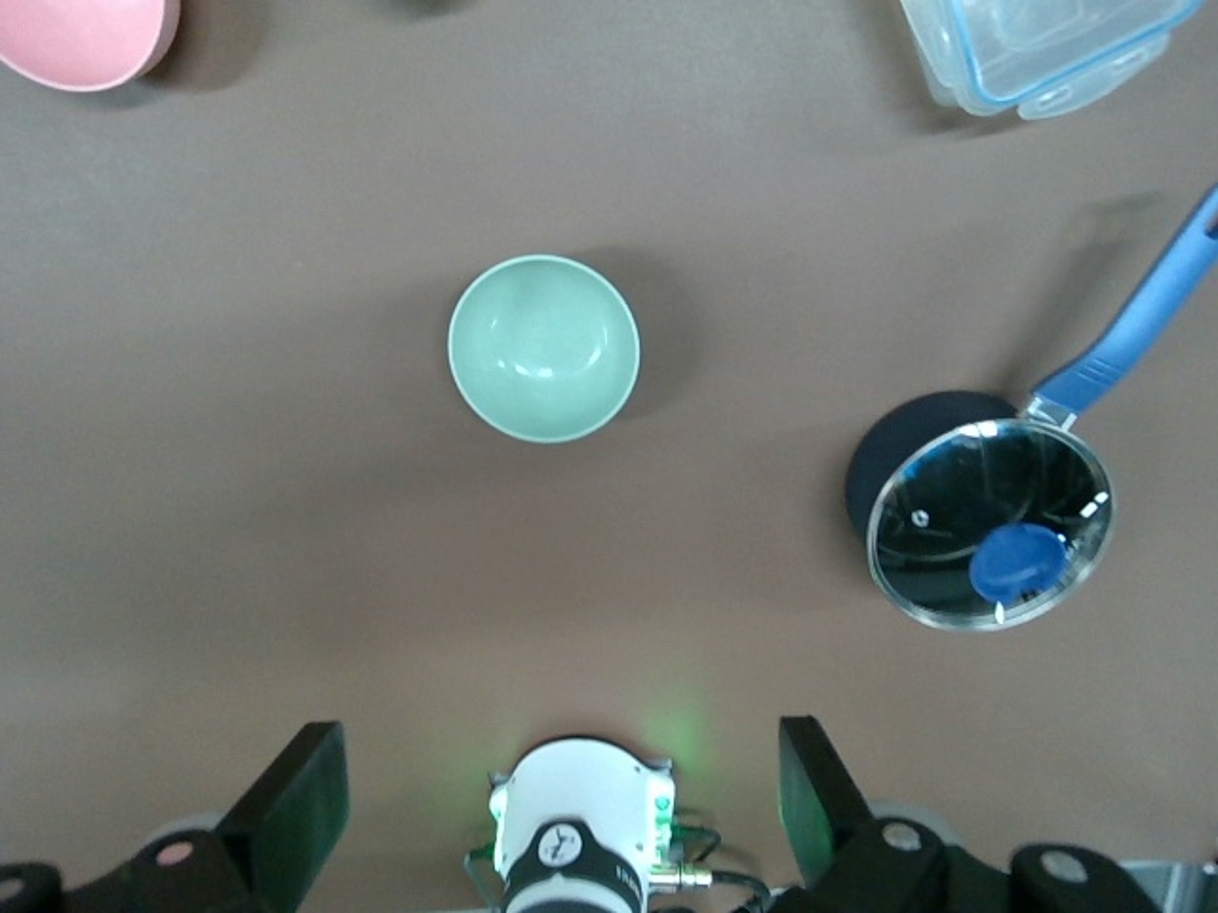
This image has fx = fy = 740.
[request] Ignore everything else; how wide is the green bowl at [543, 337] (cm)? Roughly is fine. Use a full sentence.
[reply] The green bowl at [543, 337] measures 14 cm across.
